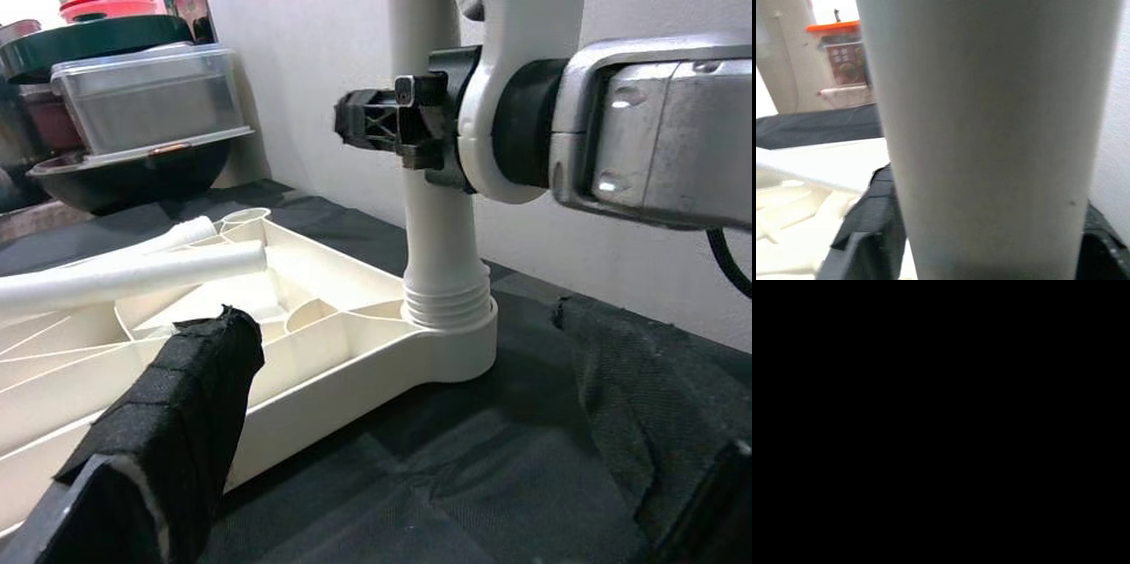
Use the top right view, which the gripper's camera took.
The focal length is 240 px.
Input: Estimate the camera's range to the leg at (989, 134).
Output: about 4.3 cm
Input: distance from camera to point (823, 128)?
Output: about 80.3 cm
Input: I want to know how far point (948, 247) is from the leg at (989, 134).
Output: about 3.0 cm
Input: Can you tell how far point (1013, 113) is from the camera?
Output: about 4.1 cm
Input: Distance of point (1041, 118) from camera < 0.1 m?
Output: yes
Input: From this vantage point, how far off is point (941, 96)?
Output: about 4.2 cm
